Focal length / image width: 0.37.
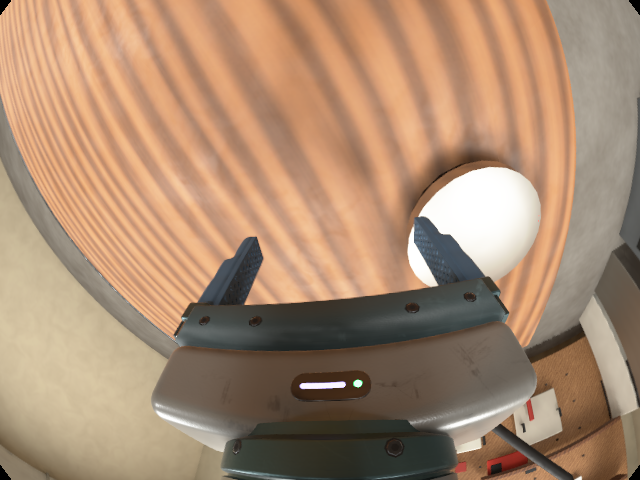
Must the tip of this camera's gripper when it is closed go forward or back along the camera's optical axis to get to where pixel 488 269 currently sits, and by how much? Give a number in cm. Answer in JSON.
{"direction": "forward", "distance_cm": 5.1}

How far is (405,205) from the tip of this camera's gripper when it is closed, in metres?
0.102

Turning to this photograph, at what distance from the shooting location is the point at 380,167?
0.668 ft

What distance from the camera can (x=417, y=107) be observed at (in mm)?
164

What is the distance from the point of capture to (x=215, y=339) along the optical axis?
6.6 cm

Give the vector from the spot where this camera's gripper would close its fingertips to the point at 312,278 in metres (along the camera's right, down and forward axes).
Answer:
(-0.021, 0.051, 0.143)

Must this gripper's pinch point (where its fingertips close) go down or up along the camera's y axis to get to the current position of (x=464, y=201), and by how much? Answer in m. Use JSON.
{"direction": "up", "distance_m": 0.032}

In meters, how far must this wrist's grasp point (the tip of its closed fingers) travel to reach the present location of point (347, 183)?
0.077

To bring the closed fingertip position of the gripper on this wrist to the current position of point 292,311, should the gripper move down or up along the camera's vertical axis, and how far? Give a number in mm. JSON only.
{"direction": "down", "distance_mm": 24}

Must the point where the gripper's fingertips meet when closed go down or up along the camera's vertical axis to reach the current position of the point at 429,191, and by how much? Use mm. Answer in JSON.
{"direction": "up", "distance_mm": 42}

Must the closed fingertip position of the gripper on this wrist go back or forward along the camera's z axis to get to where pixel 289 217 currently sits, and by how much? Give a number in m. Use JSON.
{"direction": "forward", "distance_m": 0.087}

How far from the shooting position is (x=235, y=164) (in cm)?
21.8

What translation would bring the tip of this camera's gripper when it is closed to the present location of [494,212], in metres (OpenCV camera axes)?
(0.148, -0.024, 0.010)

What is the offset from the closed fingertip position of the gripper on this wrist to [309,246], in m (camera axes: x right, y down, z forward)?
(-0.023, 0.008, 0.109)

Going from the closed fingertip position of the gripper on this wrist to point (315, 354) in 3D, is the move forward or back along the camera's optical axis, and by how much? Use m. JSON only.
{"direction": "back", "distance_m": 0.106}

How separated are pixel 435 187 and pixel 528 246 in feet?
0.475

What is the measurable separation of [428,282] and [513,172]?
14.9 cm

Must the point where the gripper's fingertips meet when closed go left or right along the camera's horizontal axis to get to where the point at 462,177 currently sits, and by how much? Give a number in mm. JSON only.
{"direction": "right", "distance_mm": 107}

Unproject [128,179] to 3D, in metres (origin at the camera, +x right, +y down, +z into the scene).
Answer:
(-0.263, -0.083, 0.241)

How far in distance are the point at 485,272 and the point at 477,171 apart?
0.123 meters
